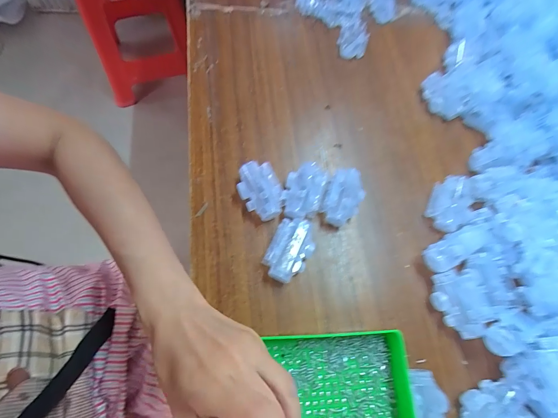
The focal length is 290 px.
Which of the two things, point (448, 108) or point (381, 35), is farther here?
point (381, 35)

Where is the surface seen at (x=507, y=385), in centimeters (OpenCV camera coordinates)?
(22.7, 17.6, 28.9)

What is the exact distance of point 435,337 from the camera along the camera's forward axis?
1.050 ft

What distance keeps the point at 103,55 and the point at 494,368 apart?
129.0 cm

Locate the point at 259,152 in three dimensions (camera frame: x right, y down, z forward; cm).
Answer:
(-2.6, -7.3, 37.9)

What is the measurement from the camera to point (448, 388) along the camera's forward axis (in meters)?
0.303

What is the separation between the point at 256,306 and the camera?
0.315 m

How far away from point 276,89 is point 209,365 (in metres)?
0.351

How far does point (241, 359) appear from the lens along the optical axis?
19.7cm

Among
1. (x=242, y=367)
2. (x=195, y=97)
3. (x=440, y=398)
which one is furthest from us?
(x=195, y=97)

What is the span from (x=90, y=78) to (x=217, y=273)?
1.213m

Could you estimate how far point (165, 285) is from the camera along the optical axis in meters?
0.249

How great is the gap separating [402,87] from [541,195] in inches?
9.08

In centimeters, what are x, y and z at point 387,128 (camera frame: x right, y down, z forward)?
(15.4, -11.4, 41.3)

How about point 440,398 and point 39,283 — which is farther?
point 39,283

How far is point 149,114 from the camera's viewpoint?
3.822 feet

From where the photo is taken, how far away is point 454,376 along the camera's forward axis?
0.307 metres

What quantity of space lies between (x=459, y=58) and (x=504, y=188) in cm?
21.6

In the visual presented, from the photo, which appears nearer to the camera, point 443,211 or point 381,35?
point 443,211

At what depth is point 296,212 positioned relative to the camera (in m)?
0.330

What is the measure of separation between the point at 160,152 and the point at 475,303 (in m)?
1.220

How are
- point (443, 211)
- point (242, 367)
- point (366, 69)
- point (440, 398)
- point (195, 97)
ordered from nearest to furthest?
point (242, 367)
point (440, 398)
point (443, 211)
point (195, 97)
point (366, 69)

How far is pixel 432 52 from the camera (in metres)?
0.464
